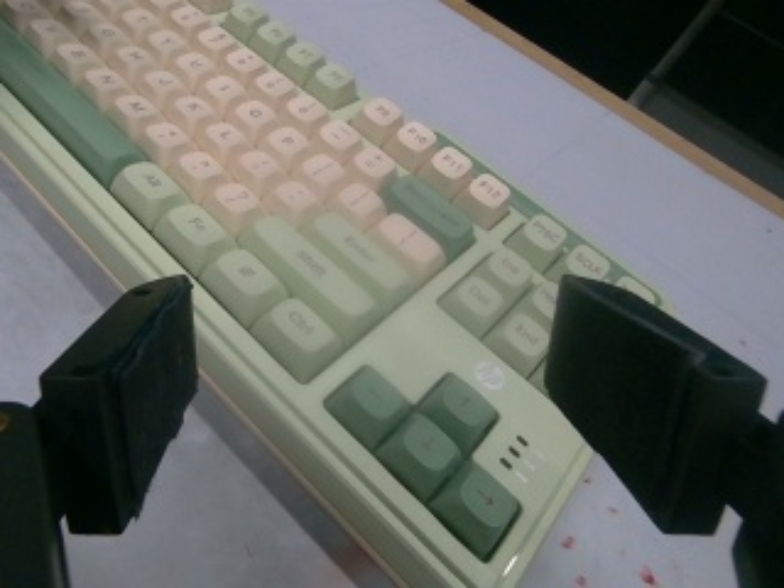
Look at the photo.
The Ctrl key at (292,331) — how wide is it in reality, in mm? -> 22 millimetres
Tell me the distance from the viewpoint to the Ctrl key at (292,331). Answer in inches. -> 6.0 inches
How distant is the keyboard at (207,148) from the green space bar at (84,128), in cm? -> 4.2 centimetres
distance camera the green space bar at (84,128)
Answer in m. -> 0.182 metres
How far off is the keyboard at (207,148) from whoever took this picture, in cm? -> 19.6 centimetres
